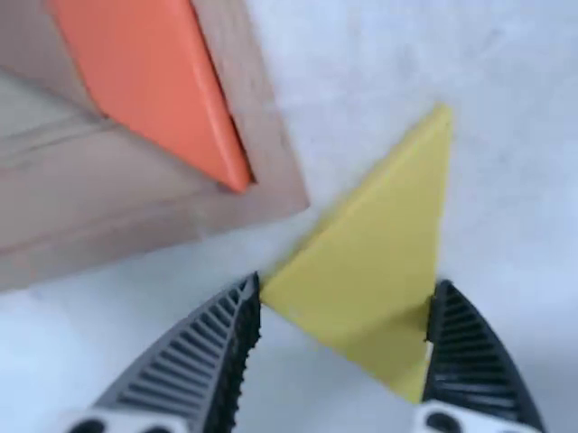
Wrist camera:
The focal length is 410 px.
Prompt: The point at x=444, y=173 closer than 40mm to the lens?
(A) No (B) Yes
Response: A

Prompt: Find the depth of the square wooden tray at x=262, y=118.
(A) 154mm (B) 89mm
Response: B

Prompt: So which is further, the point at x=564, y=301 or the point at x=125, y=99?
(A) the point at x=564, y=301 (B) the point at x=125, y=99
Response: A

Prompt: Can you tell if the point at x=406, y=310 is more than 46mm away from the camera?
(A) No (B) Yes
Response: B

